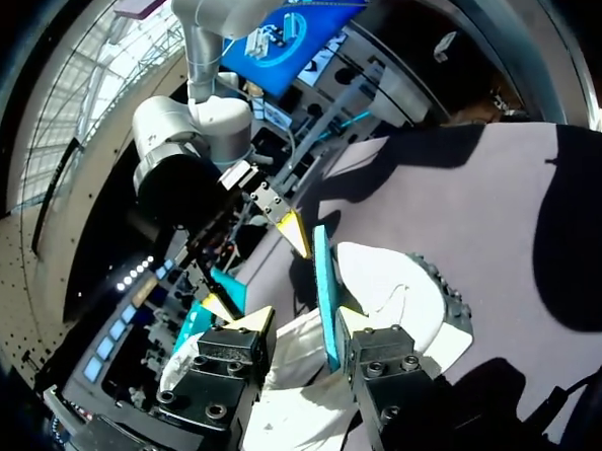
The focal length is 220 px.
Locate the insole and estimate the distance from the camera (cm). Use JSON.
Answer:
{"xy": [325, 294], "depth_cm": 11.3}

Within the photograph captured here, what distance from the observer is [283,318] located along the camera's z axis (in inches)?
15.49

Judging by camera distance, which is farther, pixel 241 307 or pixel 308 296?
pixel 241 307

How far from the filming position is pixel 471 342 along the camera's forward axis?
0.11m

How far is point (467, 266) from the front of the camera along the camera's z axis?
0.490 feet

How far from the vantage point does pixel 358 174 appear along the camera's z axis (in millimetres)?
490

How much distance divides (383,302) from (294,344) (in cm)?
9.6

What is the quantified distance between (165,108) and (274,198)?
0.24m

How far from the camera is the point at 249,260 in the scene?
987mm

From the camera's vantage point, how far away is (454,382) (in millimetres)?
96

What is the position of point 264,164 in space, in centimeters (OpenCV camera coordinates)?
(-60.8, -99.5, 338.5)

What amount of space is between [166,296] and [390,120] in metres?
5.75

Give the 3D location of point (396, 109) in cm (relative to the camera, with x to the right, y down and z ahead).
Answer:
(86.7, -105.9, 161.4)

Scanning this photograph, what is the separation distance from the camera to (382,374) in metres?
0.06

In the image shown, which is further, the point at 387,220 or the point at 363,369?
the point at 387,220

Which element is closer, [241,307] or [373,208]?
[373,208]

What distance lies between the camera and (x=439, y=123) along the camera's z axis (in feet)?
4.94

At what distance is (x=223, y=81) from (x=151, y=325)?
5427 mm
